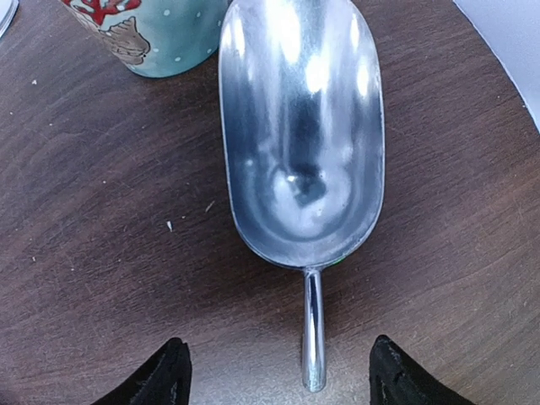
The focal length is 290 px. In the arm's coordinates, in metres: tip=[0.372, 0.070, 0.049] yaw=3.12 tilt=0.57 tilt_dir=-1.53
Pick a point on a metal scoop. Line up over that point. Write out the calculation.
Metal scoop: pixel (299, 135)
Going straight down, the gripper lands at: (282, 325)
Offset right in the picture: about 0.009 m
Offset up in the picture: about 0.078 m
Picture right, in the arm's axes = (cos(yaw), sin(yaw)) = (cos(3.12), sin(3.12)) = (-1.000, 0.022)
Picture up, in the arm's axes = (-sin(yaw), cos(yaw)) = (-0.022, -1.000)
Move = offset right * picture right + offset up * picture up = 0.009 * (-1.000, 0.022) + 0.078 * (-0.022, -1.000) = (-0.011, -0.078) m
Target = tip + move = (0.372, 0.070) + (-0.011, -0.078) = (0.361, -0.008) m
Distance to move = sqrt((-0.011)^2 + (-0.078)^2) = 0.079 m
Lined up before moving (within 0.02 m)? 0.079 >= 0.02, so no
